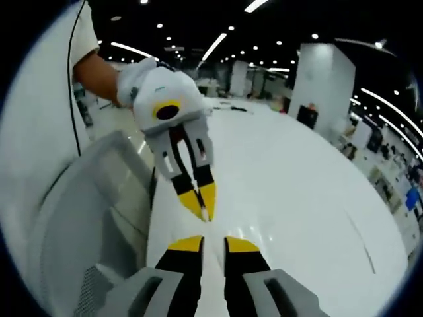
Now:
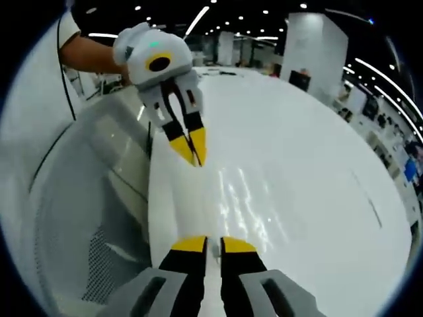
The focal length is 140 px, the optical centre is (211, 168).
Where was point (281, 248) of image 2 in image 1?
hidden
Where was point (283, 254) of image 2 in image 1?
hidden
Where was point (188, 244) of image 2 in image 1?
on the gripper
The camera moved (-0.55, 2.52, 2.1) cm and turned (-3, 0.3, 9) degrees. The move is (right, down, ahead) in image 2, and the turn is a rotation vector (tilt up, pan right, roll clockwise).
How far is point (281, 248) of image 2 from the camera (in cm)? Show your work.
In image 1: hidden, so can't triangulate
Depth: about 17.1 cm
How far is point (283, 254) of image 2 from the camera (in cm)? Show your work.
In image 1: hidden, so can't triangulate
Depth: about 16.4 cm
